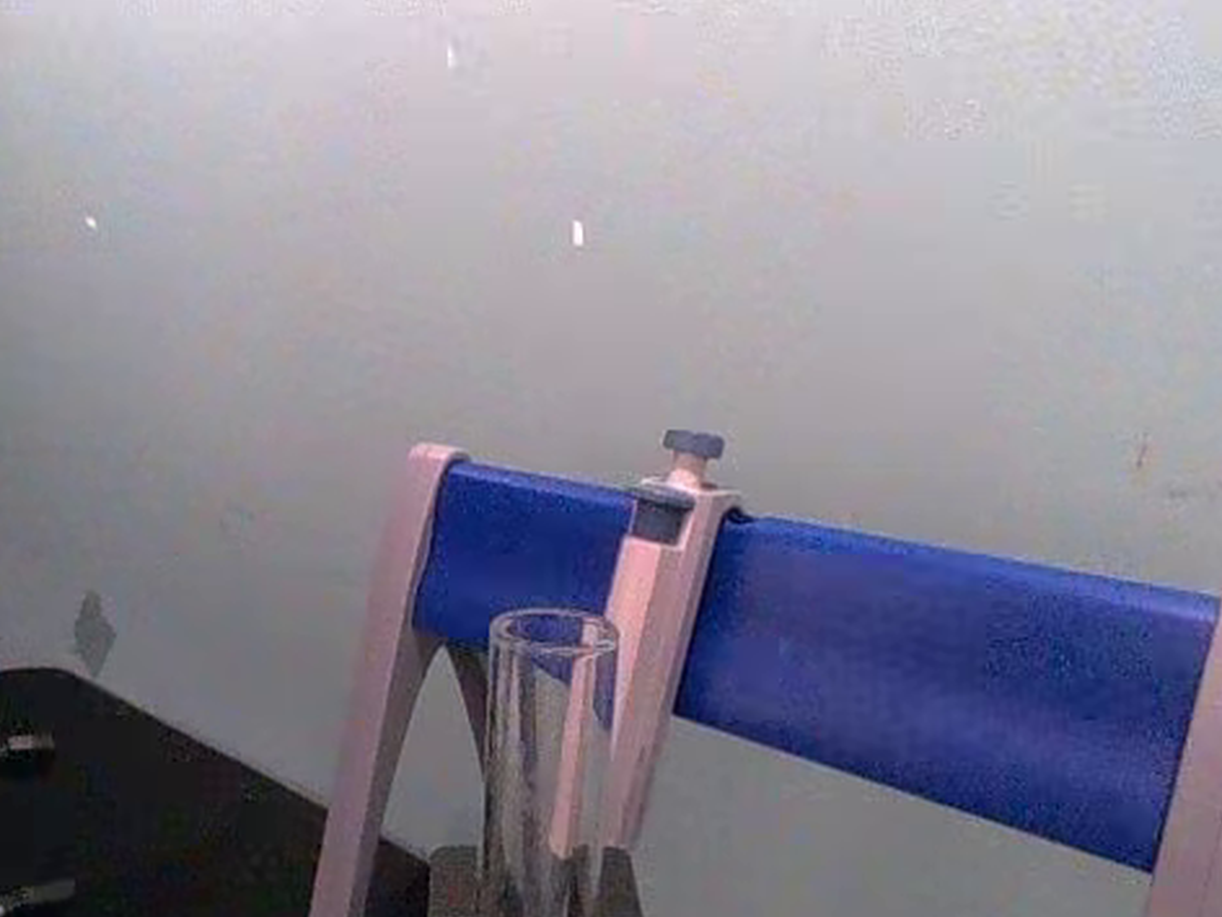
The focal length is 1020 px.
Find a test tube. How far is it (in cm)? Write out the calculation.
Position in the image: (532, 729)
Endpoints: (483, 844), (599, 849)
Size in the image = sqrt((599 - 483)^2 + (849 - 844)^2) = 116 px
Physical size ≈ 1.6 cm
Distance from the camera = focal length * physical size / size in the image = 1020 * 1.6 / 116 = 14.1 cm
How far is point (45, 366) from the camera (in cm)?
83.2
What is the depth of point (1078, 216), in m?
0.34
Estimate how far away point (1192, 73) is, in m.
0.31
